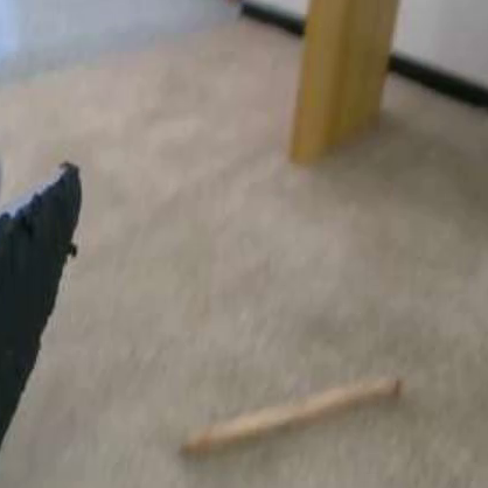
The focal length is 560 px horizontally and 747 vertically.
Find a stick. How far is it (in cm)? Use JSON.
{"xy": [292, 413], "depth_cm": 54.4}
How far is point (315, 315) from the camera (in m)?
0.66
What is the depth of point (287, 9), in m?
1.68
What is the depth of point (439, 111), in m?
1.22
